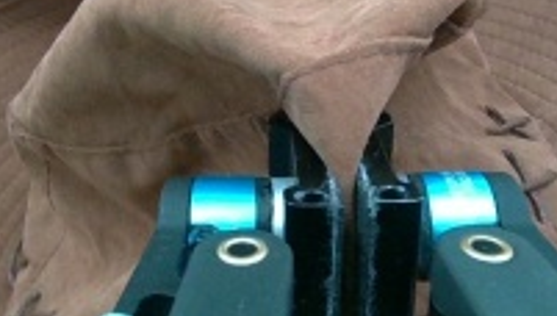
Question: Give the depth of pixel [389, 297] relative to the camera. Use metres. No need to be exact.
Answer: 0.09m

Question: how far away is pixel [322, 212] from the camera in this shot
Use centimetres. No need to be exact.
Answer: 9cm

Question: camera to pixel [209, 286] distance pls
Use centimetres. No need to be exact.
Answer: 7cm

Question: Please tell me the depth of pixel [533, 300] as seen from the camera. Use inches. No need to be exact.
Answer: 3in

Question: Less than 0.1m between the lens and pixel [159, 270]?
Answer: Yes

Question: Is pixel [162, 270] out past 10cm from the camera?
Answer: No

